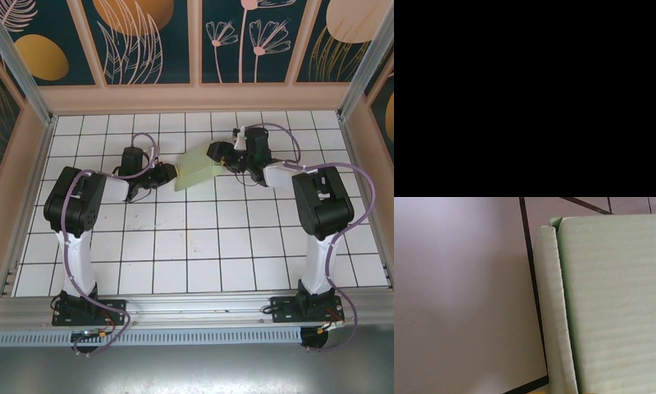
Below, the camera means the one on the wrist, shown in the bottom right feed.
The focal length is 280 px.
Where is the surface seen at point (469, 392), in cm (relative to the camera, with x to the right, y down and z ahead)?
(-2.0, 3.5, 10.2)

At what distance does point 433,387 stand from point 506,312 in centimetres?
4.2

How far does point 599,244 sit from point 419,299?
0.07 metres

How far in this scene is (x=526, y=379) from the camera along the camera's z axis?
122 mm

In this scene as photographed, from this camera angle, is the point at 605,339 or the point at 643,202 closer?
the point at 605,339

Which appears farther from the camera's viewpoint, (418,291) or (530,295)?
(530,295)

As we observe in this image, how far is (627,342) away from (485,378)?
56 mm

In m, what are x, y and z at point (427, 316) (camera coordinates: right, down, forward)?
(-0.032, 0.007, 0.097)

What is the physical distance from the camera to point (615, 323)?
0.10 metres

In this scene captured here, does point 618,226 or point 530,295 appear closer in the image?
point 618,226

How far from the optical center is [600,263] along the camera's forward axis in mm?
102

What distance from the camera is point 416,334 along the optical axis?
9.3cm

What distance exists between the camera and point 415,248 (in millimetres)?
98

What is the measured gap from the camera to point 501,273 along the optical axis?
0.12 metres

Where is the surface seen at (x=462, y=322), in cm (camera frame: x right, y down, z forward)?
(-2.3, 1.0, 10.5)

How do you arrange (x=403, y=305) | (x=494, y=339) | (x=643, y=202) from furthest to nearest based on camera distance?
(x=643, y=202) → (x=494, y=339) → (x=403, y=305)

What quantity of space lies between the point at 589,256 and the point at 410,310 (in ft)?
0.21

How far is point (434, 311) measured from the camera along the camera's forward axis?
0.323 feet

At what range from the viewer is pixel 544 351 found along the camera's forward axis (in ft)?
0.44

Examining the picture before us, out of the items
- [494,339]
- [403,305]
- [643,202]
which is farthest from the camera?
[643,202]

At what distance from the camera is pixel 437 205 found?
107 mm
